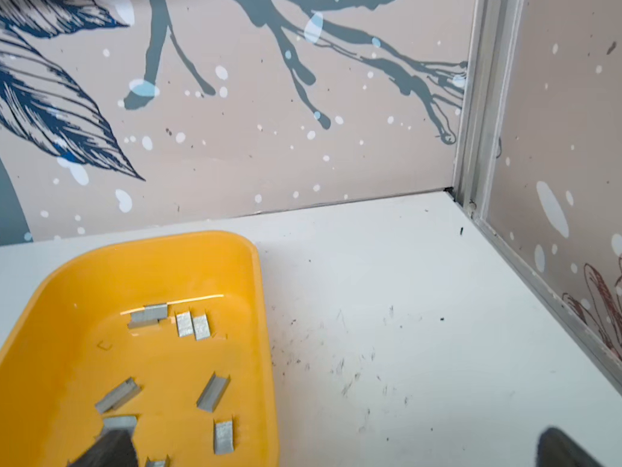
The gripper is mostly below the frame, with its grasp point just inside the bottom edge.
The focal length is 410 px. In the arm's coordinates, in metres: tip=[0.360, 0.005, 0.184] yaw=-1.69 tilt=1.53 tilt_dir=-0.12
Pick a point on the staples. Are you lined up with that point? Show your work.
Staples: pixel (214, 391)
Where the gripper would land if lowered vertically: below the picture
Gap right in the picture: about -0.091 m
Gap up in the picture: about 0.143 m
Picture right, in the arm's axes = (cos(yaw), sin(yaw)) = (cos(-1.69), sin(-1.69)) = (-0.119, -0.993)
Picture up, in the arm's axes = (-sin(yaw), cos(yaw)) = (0.993, -0.119)
Move = gap right * picture right + gap up * picture up = -0.091 * (-0.119, -0.993) + 0.143 * (0.993, -0.119) = (0.153, 0.073) m
Target = tip + move = (0.360, 0.005) + (0.153, 0.073) = (0.513, 0.078) m
Length of the move = sqrt(0.153^2 + 0.073^2) = 0.170 m
Lined up (within 0.02 m)? 0.170 >= 0.02, so no
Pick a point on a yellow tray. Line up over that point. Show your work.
Yellow tray: pixel (43, 302)
Where the gripper would land if lowered vertically: below the picture
Gap right in the picture: about -0.213 m
Gap up in the picture: about 0.175 m
Picture right, in the arm's axes = (cos(yaw), sin(yaw)) = (cos(-1.69), sin(-1.69)) = (-0.119, -0.993)
Picture up, in the arm's axes = (-sin(yaw), cos(yaw)) = (0.993, -0.119)
Move = gap right * picture right + gap up * picture up = -0.213 * (-0.119, -0.993) + 0.175 * (0.993, -0.119) = (0.199, 0.191) m
Target = tip + move = (0.360, 0.005) + (0.199, 0.191) = (0.559, 0.196) m
Length of the move = sqrt(0.199^2 + 0.191^2) = 0.276 m
Already lined up (within 0.02 m)? 0.276 >= 0.02, so no
